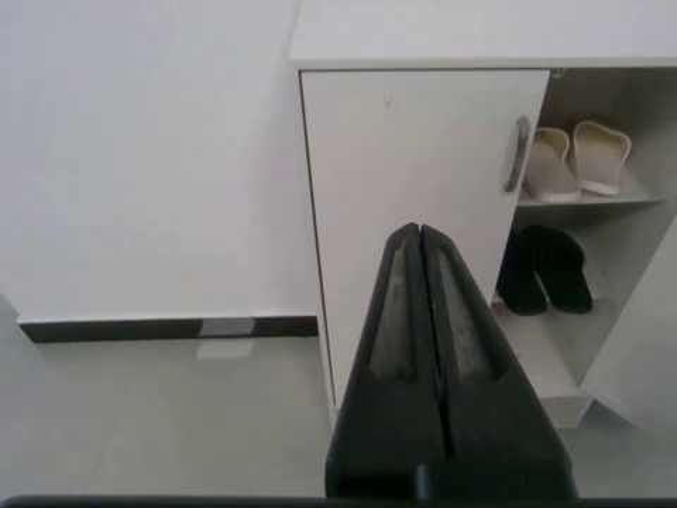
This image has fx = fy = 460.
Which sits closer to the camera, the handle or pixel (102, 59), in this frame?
handle
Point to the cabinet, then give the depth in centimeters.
(525, 28), 53 cm
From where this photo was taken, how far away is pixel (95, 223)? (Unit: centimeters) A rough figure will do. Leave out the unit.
92
